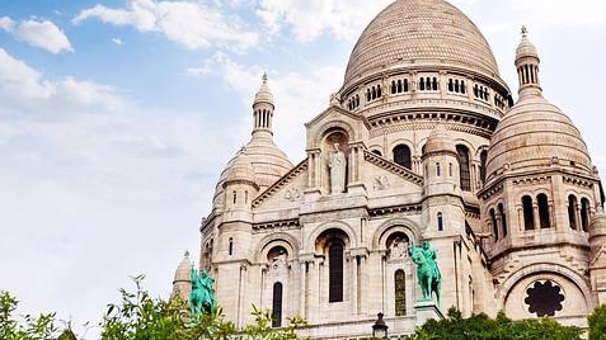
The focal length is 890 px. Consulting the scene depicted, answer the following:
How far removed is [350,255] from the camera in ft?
140

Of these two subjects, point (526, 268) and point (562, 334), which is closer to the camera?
point (562, 334)

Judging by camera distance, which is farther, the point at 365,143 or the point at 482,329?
the point at 365,143

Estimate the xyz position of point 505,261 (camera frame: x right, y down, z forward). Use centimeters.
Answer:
(1084, 494, 4839)

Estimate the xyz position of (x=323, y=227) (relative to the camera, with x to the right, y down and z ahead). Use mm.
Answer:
(988, 2824, 43614)

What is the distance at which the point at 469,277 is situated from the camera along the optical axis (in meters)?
43.8

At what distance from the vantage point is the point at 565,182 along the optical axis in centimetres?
4892

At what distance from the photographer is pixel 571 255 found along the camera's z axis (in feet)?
154

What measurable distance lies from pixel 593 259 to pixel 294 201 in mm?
15403

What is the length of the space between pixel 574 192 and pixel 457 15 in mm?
21658

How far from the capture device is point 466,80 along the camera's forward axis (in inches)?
2402

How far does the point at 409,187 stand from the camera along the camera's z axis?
4356 cm

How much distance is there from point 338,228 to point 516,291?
36.4ft

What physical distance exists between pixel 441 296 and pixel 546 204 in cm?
1177

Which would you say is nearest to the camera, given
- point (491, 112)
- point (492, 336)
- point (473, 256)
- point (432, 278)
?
point (492, 336)

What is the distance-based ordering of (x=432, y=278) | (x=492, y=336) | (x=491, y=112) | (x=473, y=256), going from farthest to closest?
(x=491, y=112) → (x=473, y=256) → (x=432, y=278) → (x=492, y=336)

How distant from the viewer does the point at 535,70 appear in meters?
57.6

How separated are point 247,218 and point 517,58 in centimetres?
2313

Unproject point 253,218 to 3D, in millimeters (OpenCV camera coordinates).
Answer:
(-2554, 2518, 45774)

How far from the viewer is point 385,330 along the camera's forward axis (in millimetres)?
36184

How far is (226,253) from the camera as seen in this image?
44.7 metres

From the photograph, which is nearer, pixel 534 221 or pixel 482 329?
pixel 482 329

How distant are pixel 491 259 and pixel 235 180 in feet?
48.5
